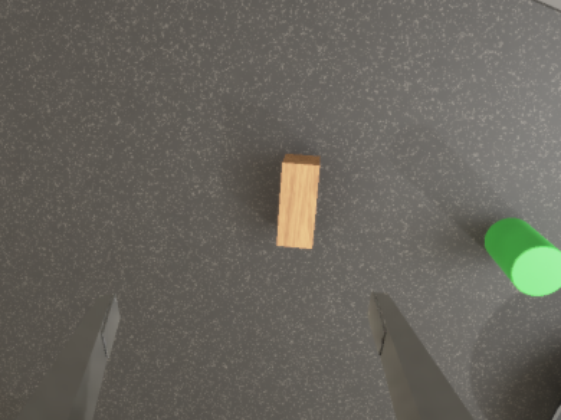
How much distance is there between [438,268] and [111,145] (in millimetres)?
290

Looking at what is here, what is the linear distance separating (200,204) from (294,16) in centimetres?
16.6

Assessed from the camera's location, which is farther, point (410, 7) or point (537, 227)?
point (537, 227)

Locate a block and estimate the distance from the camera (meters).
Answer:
(298, 200), 0.378 meters

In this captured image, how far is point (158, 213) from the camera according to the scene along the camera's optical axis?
0.429m

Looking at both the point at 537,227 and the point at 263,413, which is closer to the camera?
the point at 537,227

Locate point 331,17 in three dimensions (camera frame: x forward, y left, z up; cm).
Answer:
(37.2, -3.7, 14.0)

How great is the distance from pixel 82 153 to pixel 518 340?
40.1cm

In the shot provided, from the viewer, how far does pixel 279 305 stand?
1.458 feet

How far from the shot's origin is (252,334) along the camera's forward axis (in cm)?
45.6

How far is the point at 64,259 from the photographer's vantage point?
45.0 centimetres

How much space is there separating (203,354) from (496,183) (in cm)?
29.4

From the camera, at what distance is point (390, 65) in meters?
0.378

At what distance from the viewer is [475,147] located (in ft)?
1.281

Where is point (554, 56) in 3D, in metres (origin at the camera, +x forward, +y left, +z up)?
(0.368, -0.193, 0.108)

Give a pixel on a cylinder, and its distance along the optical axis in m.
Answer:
(527,256), 0.347 m

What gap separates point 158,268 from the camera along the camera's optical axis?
0.444m

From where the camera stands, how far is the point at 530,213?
1.318 ft
